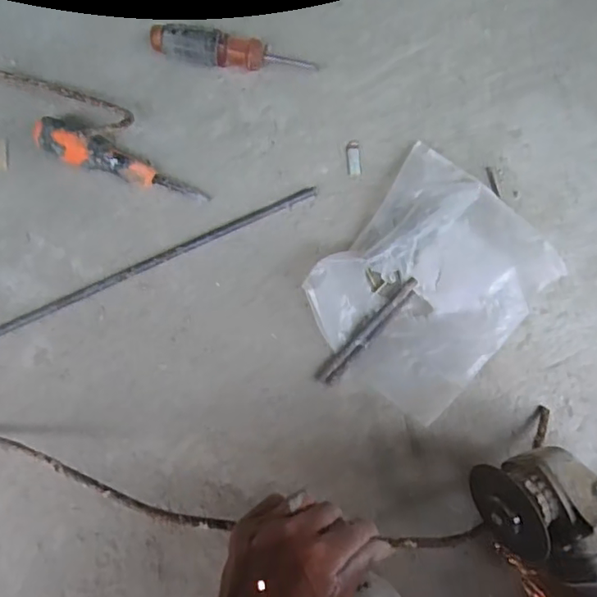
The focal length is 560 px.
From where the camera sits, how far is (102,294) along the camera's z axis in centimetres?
49.2

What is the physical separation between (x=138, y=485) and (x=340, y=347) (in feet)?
0.678

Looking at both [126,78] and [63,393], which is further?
[126,78]

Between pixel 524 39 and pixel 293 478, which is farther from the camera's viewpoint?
pixel 524 39

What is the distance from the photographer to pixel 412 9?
1.760ft

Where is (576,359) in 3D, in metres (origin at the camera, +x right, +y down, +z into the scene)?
(0.242, 0.053, 0.483)

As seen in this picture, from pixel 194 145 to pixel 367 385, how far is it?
272 millimetres

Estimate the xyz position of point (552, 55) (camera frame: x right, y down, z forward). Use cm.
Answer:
(24.1, -23.1, 52.8)

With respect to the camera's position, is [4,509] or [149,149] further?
[149,149]

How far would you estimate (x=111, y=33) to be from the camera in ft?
1.776

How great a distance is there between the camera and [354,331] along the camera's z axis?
48.6cm

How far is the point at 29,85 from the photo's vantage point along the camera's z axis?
51.9 centimetres

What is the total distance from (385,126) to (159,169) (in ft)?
0.704

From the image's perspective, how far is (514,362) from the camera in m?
0.483

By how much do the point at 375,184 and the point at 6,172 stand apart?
13.52 inches

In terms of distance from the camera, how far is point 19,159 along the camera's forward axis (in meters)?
0.521

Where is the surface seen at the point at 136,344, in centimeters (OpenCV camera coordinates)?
(-14.2, 4.0, 48.9)

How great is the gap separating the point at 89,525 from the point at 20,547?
0.058m

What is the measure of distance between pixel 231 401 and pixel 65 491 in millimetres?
157

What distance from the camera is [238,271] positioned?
498 mm

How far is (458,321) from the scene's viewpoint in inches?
18.64
